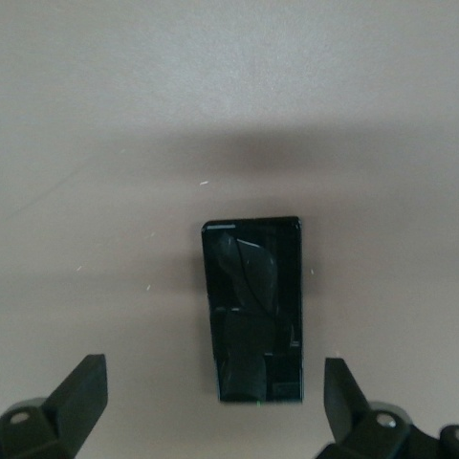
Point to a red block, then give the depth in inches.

I can't find the red block in this picture.

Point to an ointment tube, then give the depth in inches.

I don't see the ointment tube anywhere in the frame.

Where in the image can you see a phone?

(254, 312)

